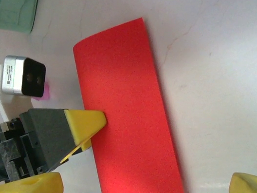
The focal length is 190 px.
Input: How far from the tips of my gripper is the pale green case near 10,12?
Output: about 16.9 in
